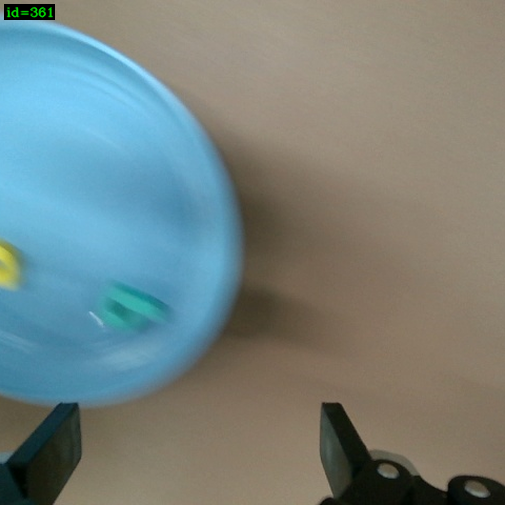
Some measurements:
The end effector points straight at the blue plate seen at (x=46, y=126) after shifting 0.080 metres left and 0.123 metres up.
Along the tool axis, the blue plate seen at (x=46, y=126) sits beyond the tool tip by 0.049 metres.
